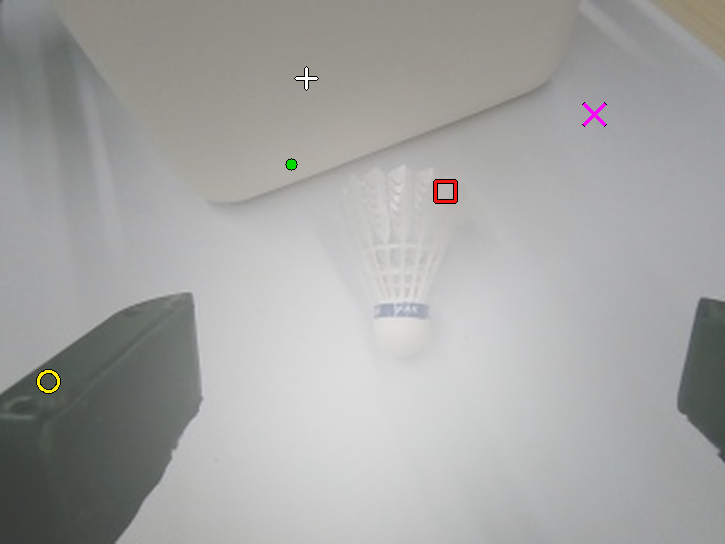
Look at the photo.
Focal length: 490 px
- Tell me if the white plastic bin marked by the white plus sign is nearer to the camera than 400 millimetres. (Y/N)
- Y
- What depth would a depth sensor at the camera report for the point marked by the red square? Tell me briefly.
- About 219 millimetres from the camera.
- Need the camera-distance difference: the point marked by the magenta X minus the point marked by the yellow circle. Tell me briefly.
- It's 233 millimetres farther away.
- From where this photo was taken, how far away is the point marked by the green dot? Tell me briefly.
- Looks like 268 millimetres.
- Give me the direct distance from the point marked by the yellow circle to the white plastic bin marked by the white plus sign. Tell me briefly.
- approx 192 millimetres
